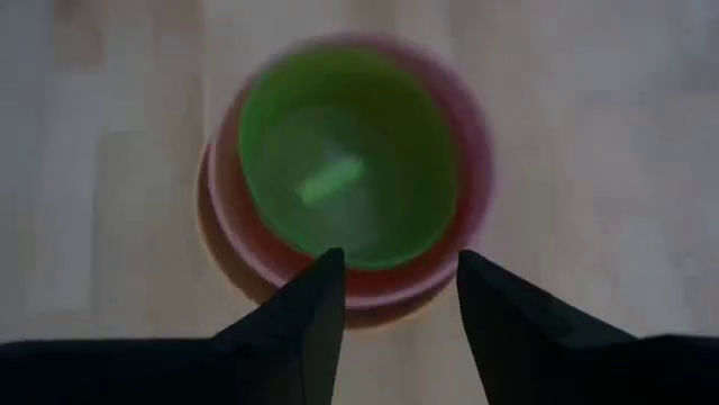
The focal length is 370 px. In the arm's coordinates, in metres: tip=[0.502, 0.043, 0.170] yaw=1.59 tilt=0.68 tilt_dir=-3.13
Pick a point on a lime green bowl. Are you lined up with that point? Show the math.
Lime green bowl: pixel (349, 158)
Where the gripper would land if lowered vertically: (382, 290)
Offset right in the picture ≈ -0.018 m
Offset up in the picture ≈ 0.086 m
Picture right, in the arm's axes = (cos(yaw), sin(yaw)) = (cos(1.59), sin(1.59)) = (-0.019, 1.000)
Picture up, in the arm's axes = (-sin(yaw), cos(yaw)) = (-1.000, -0.019)
Move = offset right * picture right + offset up * picture up = -0.018 * (-0.019, 1.000) + 0.086 * (-1.000, -0.019) = (-0.086, -0.020) m
Goal = tip + move = (0.502, 0.043) + (-0.086, -0.020) = (0.416, 0.023) m
Distance to move = sqrt((-0.086)^2 + (-0.020)^2) = 0.088 m
Lined up (within 0.02 m)? 0.088 >= 0.02, so no
